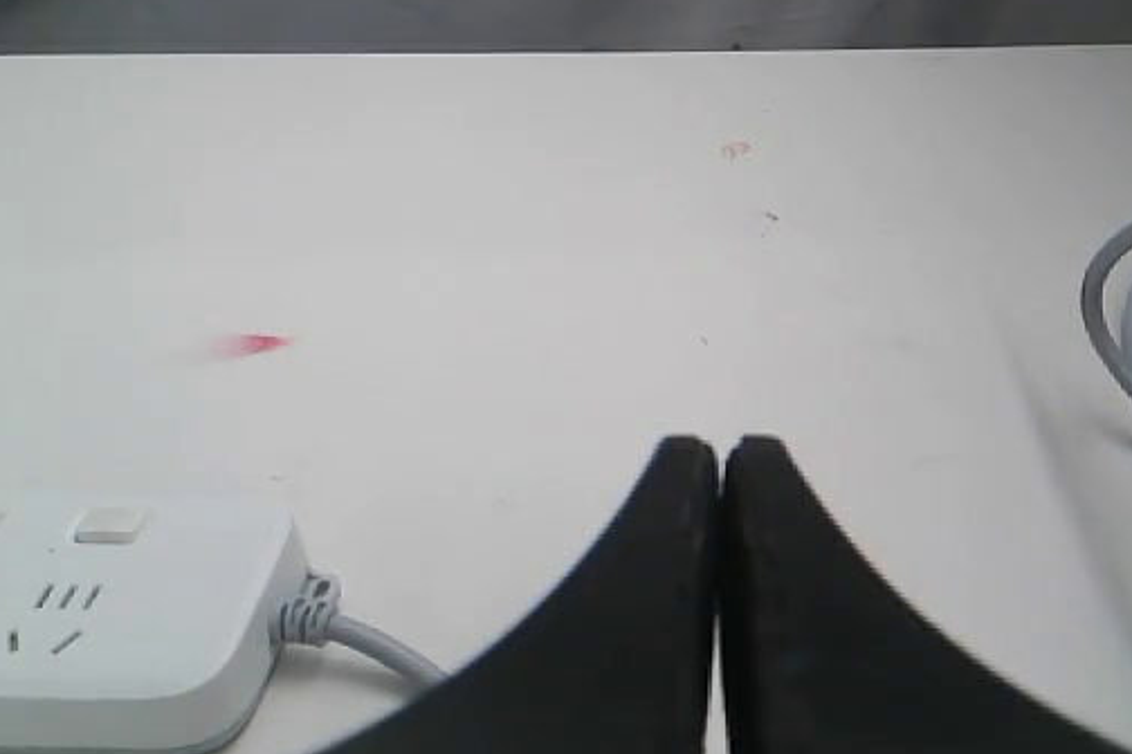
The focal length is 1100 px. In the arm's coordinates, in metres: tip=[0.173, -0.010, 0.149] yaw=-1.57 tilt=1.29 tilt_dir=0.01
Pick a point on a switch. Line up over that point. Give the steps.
Switch: pixel (106, 523)
Going straight down, the gripper lands: below the picture
Gap right in the picture ~ -0.170 m
Gap up in the picture ~ 0.133 m
Picture right, in the arm's axes = (cos(yaw), sin(yaw)) = (cos(-1.57), sin(-1.57)) = (0.001, -1.000)
Picture up, in the arm's axes = (-sin(yaw), cos(yaw)) = (1.000, 0.001)
Move = gap right * picture right + gap up * picture up = -0.170 * (0.001, -1.000) + 0.133 * (1.000, 0.001) = (0.133, 0.170) m
Goal = tip + move = (0.173, -0.010) + (0.133, 0.170) = (0.306, 0.160) m
Length of the move = sqrt(0.133**2 + 0.170**2) = 0.216 m
Lined up before moving (within 0.02 m)? 0.216 >= 0.02, so no
